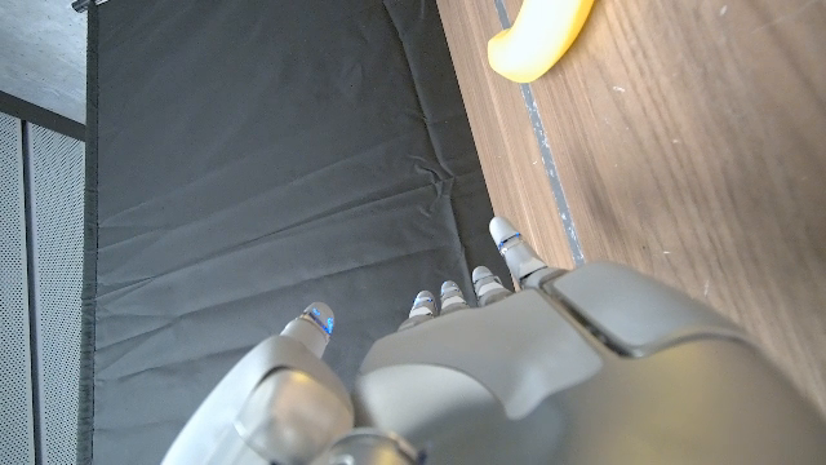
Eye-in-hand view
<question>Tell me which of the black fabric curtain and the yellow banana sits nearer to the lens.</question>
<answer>the yellow banana</answer>
